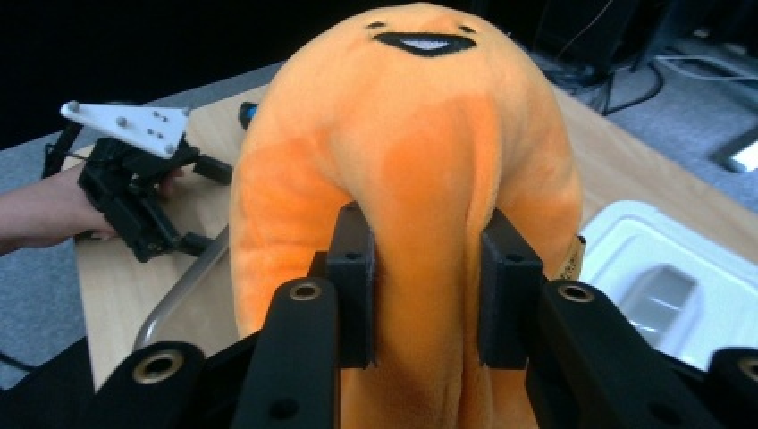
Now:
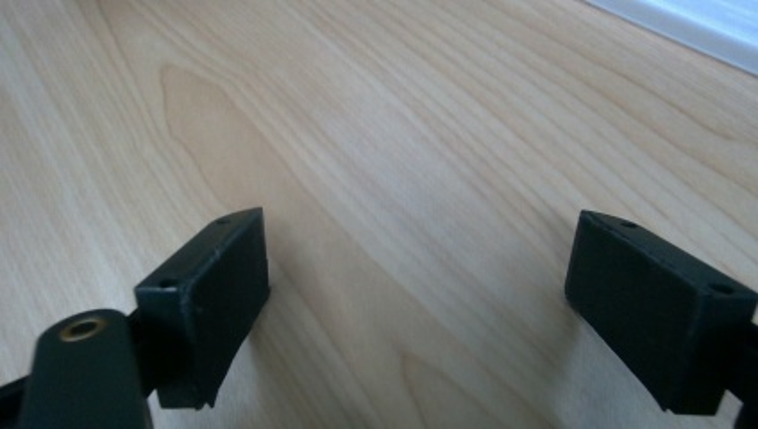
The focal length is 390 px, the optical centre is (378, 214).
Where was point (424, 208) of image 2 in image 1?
out of view
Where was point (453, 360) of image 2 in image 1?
out of view
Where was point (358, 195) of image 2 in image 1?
out of view
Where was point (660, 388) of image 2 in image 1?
on the gripper
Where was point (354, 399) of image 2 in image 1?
out of view
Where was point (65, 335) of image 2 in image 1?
on the gripper
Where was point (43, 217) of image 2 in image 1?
out of view
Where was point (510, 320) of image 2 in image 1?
out of view
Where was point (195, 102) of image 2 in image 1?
out of view
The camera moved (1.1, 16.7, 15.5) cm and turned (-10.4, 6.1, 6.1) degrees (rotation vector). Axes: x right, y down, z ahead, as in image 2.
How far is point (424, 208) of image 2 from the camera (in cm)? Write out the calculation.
Match in image 1: out of view, so can't triangulate
Depth: about 11.3 cm
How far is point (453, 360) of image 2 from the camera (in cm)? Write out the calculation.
Match in image 1: out of view, so can't triangulate
Depth: about 9.4 cm
